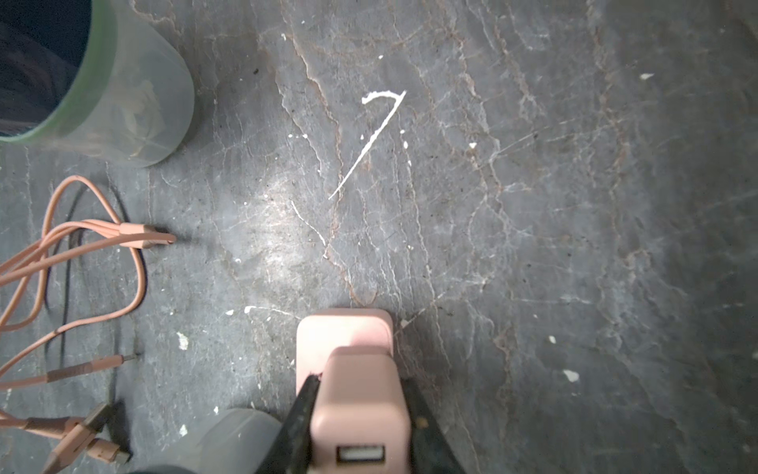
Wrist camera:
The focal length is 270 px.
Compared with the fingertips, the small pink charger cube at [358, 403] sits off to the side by 2 mm left.
